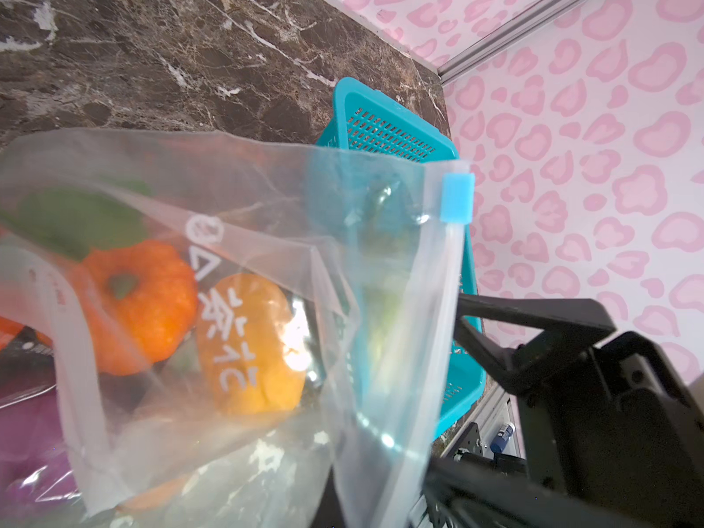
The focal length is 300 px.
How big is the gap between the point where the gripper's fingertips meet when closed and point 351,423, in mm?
17

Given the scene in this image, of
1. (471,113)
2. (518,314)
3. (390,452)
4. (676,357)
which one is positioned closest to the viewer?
(390,452)

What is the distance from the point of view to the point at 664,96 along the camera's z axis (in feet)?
1.68

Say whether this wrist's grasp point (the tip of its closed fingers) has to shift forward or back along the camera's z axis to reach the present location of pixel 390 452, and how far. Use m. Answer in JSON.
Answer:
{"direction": "back", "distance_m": 0.020}

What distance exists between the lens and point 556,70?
0.61 m

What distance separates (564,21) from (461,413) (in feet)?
2.39

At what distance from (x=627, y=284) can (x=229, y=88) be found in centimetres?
77.0

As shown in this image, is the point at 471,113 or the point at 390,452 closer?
the point at 390,452

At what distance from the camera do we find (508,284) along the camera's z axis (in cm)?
73.9

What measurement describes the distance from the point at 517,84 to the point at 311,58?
50.9 cm

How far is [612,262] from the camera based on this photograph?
59.7cm

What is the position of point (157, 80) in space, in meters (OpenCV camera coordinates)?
(-0.175, -0.155, 0.270)

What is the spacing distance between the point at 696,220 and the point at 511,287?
333 millimetres

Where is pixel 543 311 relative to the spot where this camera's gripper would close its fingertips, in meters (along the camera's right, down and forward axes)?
(0.088, -0.030, 0.042)

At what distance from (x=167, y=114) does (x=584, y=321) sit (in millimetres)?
343

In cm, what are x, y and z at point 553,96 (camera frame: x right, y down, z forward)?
(42.9, -33.3, 61.7)

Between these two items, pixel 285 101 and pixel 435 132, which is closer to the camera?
pixel 285 101

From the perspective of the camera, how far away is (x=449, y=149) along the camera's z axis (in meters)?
0.44

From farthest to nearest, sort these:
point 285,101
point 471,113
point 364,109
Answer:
1. point 471,113
2. point 285,101
3. point 364,109

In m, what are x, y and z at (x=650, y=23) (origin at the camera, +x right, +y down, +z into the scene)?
(0.527, -0.397, 0.510)

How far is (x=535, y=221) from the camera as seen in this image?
0.68 metres

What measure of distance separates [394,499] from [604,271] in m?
0.76

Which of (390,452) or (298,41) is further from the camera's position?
(298,41)

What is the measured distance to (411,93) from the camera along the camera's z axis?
1.941ft

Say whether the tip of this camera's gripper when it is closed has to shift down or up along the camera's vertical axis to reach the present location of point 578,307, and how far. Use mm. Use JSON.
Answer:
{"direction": "up", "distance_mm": 31}

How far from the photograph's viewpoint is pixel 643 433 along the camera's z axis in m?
0.11

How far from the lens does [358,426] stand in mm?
83
